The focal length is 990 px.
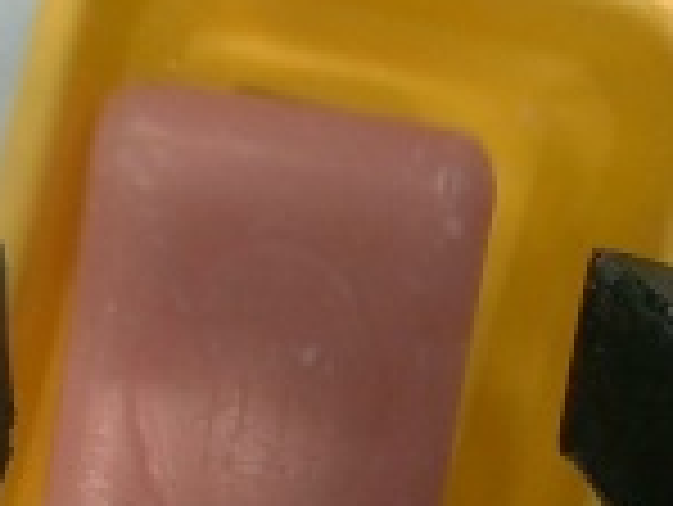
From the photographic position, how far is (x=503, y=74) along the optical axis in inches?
6.02

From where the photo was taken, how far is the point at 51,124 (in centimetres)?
12.6

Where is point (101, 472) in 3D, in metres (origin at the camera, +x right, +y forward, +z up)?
(-0.030, 0.123, -0.028)

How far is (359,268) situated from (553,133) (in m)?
0.048

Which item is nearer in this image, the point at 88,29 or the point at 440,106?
the point at 88,29

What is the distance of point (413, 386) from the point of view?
12.6 centimetres

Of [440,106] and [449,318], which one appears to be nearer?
[449,318]

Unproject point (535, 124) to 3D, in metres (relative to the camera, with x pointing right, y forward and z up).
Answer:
(0.030, 0.157, 0.020)

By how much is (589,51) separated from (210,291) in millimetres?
63

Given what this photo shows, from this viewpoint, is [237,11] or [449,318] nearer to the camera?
[449,318]

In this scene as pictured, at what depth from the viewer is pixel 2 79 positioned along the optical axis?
0.160 m

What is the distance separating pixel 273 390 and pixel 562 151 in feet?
0.202

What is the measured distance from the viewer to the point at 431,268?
0.412 feet

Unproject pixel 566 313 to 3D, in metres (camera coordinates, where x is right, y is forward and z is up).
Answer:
(0.034, 0.154, -0.009)

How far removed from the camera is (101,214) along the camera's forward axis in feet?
0.403

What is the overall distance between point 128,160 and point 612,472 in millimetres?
66

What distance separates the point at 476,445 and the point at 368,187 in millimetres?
53

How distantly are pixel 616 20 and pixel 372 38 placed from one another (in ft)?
0.115

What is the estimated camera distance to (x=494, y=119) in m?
0.157

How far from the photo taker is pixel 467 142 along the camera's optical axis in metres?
0.128

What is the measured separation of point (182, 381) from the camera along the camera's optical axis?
123 millimetres
